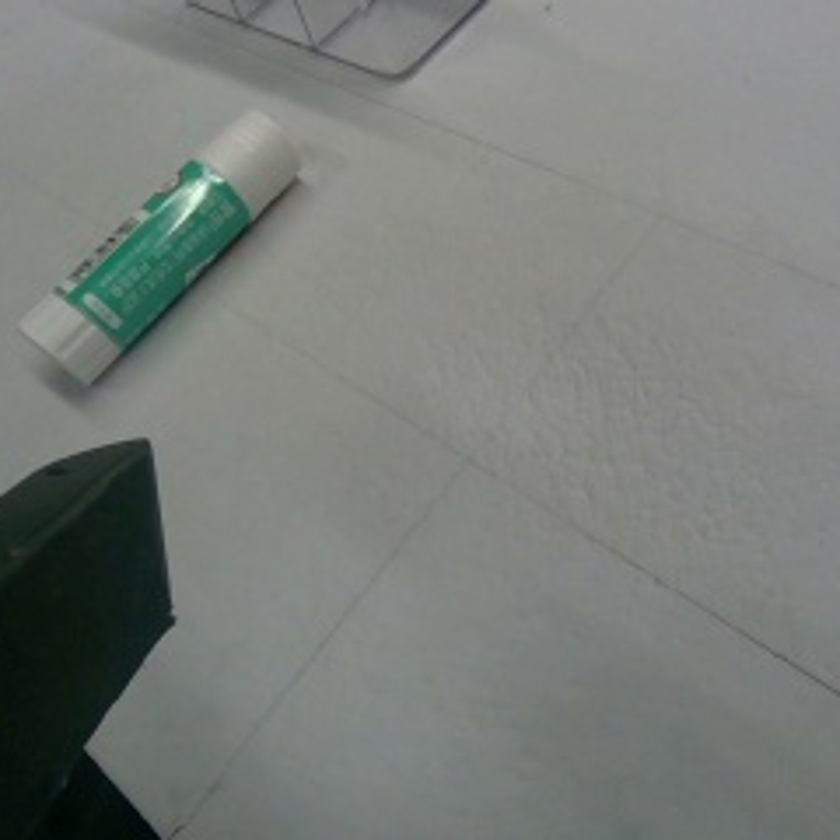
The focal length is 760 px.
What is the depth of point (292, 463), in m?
0.203
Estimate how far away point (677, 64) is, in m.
0.248
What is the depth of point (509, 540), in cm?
18.2
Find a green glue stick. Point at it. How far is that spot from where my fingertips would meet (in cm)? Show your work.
Where the fingertips would meet: pixel (527, 463), depth ≈ 11.2 cm
Green glue stick: pixel (89, 320), depth ≈ 21.1 cm
Forward = object depth - fingertip depth = 21.1 - 11.2 = 9.9 cm
Right of the fingertips ≈ -11.4 cm
Down from the fingertips ≈ -3.4 cm
Distance = sqrt(forward^2 + right^2 + down^2) = sqrt(9.9^2 + (-11.4)^2 + (-3.4)^2) = 15.5 cm
